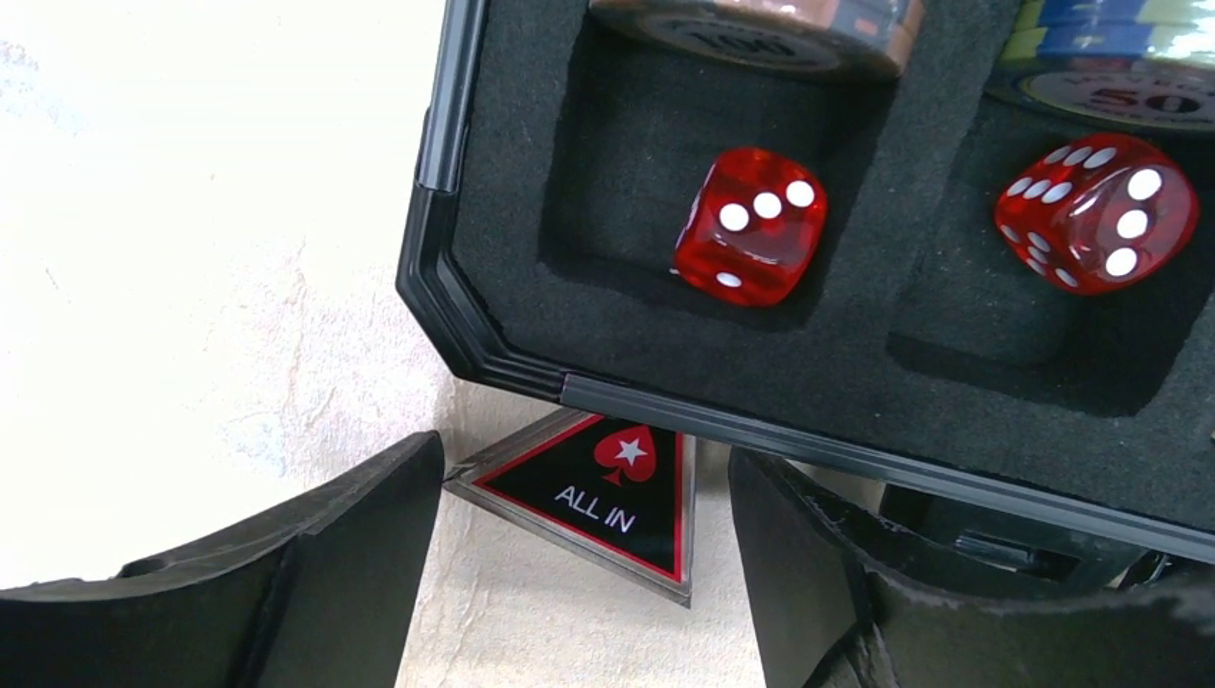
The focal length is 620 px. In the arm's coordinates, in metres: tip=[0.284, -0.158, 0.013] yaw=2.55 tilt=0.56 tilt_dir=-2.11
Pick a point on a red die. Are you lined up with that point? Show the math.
Red die: pixel (748, 240)
Spot straight below the gripper: (584, 449)
Gap right in the picture ≈ 0.027 m
Gap up in the picture ≈ 0.055 m
Picture right, in the arm's axes = (cos(yaw), sin(yaw)) = (cos(2.55), sin(2.55)) = (-0.830, 0.558)
Picture up, in the arm's axes = (-sin(yaw), cos(yaw)) = (-0.558, -0.830)
Move = gap right * picture right + gap up * picture up = 0.027 * (-0.830, 0.558) + 0.055 * (-0.558, -0.830) = (-0.053, -0.031) m
New position = tip + move = (0.284, -0.158) + (-0.053, -0.031) = (0.231, -0.189) m
Distance to move = sqrt((-0.053)^2 + (-0.031)^2) = 0.061 m
Lined up (within 0.02 m)? 0.061 >= 0.02, so no
